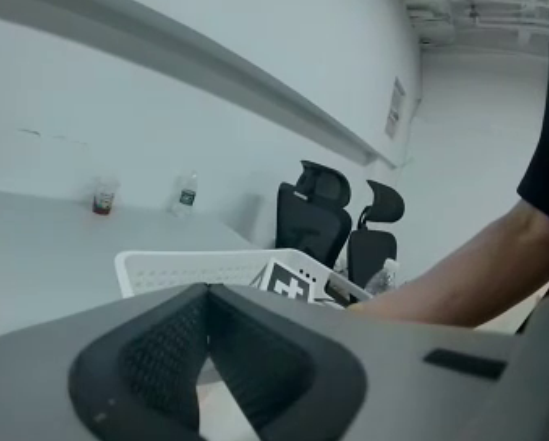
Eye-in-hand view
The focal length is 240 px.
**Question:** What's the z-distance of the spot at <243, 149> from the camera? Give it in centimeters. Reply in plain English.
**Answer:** The range from the camera to the spot at <243, 149> is 124.0 cm.

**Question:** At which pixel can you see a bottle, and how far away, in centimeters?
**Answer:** <187, 192>, 100.7 cm

